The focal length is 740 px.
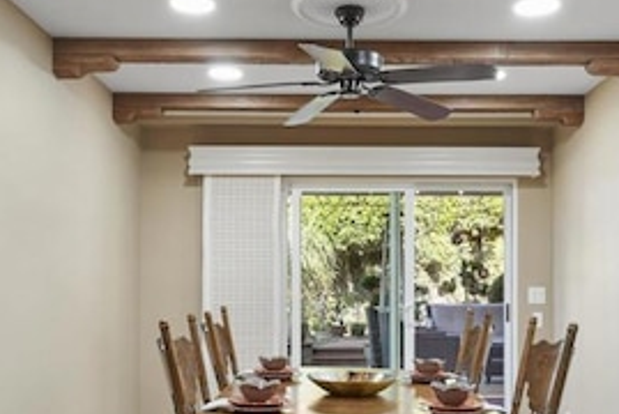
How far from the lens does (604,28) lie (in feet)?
12.7

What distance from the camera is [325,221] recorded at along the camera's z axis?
596cm

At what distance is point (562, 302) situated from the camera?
549cm

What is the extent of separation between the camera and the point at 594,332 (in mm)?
4779

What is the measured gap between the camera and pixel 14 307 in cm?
350

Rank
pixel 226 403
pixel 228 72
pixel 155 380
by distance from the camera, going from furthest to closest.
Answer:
pixel 155 380, pixel 228 72, pixel 226 403

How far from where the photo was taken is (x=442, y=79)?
10.6ft

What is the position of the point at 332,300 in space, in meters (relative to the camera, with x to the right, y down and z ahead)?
(0.19, 0.76, 5.93)

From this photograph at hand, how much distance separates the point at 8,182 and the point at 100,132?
151cm

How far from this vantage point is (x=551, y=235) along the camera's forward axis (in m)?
5.78

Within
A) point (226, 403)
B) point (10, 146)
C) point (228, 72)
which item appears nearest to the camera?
point (226, 403)

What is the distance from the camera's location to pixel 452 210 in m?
5.93

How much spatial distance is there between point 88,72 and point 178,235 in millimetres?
1862

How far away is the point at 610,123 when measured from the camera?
15.4ft

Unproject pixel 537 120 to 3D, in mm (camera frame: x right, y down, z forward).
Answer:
(1601, -585, 5307)

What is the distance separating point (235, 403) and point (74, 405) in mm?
1964

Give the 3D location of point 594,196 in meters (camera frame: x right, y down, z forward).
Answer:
(1.88, -0.05, 4.89)

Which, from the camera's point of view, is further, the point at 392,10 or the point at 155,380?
the point at 155,380

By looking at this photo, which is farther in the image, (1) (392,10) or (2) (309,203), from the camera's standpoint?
(2) (309,203)

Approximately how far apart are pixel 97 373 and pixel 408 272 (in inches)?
97.6

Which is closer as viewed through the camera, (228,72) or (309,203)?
(228,72)

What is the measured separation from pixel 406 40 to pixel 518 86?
1.26m

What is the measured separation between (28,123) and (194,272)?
225 centimetres
